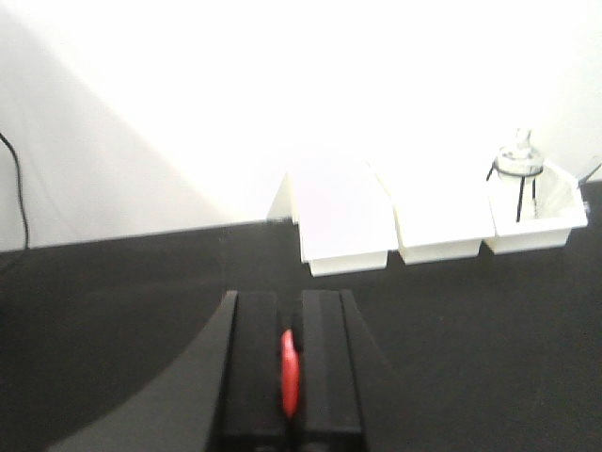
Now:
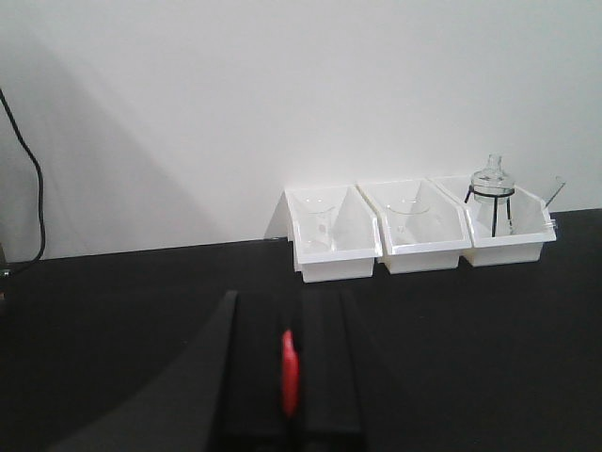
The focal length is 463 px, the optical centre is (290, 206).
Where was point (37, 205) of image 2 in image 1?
[17, 192]
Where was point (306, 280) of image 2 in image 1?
[314, 273]
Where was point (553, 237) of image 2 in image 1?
[584, 222]
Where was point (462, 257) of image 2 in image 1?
[483, 244]
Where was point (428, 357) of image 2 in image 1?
[450, 370]
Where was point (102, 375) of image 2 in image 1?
[96, 394]
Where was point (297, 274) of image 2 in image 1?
[305, 265]
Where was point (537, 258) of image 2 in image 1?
[565, 243]
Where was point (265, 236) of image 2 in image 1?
[268, 216]
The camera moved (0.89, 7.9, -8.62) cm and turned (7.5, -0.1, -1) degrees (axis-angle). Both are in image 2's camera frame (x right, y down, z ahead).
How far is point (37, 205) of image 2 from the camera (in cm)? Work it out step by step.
Match in image 1: (17, 192)
Lens distortion: small
Without the rotation = (17, 192) rotated by (-7.5, 0.1, 1) degrees = (17, 248)
Disparity in y = 248 - 205 = 43 px
Pixels from centre = 248 - 206 = 42 px
Depth = (focal length * move down - pixels from centre * move ahead) / disparity = (463 * 7.9 - 42 * (-8.62)) / 43 = (3657.7 - (-362.04)) / 43 = 4019.74 / 43 = 93.5 cm
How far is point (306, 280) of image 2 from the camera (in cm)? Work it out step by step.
Match in image 1: (314, 273)
Lens distortion: small
Without the rotation = (314, 273) rotated by (-7.5, 0.1, 1) degrees = (314, 337)
Disparity in y = 337 - 280 = 57 px
Pixels from centre = 337 - 206 = 131 px
Depth = (focal length * move down - pixels from centre * move ahead) / disparity = (463 * 7.9 - 131 * (-8.62)) / 57 = (3657.7 - (-1129.22)) / 57 = 4786.92 / 57 = 84.0 cm
